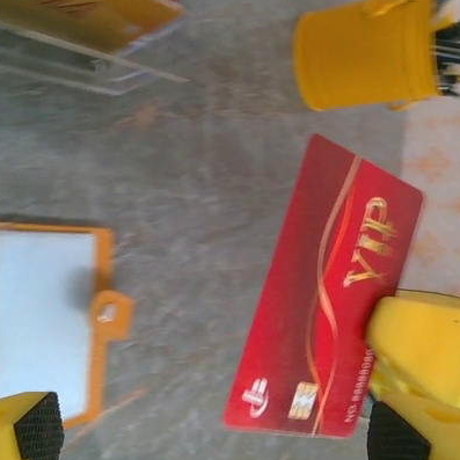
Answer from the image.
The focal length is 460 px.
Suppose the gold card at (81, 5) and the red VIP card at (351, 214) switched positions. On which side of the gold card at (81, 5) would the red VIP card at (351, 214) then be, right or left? left
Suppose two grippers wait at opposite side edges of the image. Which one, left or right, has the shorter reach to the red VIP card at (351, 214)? right
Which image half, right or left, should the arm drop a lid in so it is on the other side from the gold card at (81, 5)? right
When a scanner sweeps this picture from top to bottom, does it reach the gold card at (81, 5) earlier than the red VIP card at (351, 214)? yes
